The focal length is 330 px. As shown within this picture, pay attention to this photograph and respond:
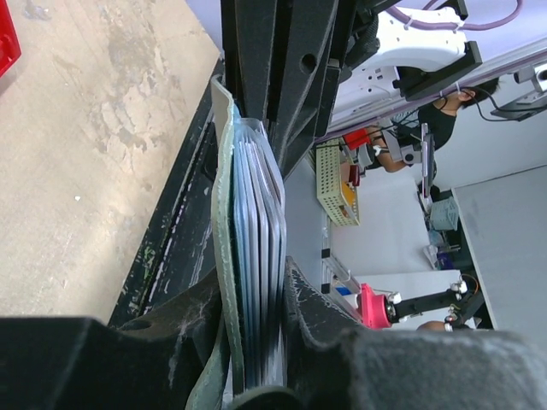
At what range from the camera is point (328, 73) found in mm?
193

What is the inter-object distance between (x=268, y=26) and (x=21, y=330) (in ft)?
0.506

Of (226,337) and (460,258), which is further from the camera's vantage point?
(460,258)

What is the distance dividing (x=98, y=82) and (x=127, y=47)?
10.2 centimetres

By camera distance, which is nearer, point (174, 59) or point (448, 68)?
point (448, 68)

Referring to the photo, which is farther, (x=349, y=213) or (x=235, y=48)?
(x=349, y=213)

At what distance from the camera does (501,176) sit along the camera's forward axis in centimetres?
314.7

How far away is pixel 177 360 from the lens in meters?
0.059

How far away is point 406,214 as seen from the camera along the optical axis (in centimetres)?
306.6

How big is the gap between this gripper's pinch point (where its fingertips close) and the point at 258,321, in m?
0.054

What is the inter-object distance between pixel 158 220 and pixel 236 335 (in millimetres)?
419

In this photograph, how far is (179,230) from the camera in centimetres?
50.3

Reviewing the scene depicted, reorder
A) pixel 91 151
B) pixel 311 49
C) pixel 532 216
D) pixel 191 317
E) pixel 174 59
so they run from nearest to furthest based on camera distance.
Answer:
pixel 191 317, pixel 311 49, pixel 91 151, pixel 174 59, pixel 532 216

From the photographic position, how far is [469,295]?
39.64 inches

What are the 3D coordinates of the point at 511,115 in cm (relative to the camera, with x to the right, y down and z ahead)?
(55.7, -22.0, 78.2)

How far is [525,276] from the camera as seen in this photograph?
8.610 ft

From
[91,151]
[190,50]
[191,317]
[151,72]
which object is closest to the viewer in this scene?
[191,317]

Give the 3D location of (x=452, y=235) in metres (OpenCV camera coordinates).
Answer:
(1.611, 0.252, 3.046)

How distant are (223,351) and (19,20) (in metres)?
0.467

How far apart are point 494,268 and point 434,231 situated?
55.1 cm

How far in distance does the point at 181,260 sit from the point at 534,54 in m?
0.851

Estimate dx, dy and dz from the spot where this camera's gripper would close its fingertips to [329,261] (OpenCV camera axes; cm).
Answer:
(16.1, 13.5, 83.8)

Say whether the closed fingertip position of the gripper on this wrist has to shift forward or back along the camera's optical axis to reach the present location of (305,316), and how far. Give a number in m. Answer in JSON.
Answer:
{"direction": "back", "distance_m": 0.063}

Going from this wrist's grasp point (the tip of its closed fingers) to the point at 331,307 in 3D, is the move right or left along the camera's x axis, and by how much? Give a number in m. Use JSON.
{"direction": "right", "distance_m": 0.023}

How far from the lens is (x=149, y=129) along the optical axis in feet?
1.662

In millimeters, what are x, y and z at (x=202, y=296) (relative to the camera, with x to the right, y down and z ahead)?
(-22, 26, 97)

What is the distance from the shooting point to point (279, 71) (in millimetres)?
163
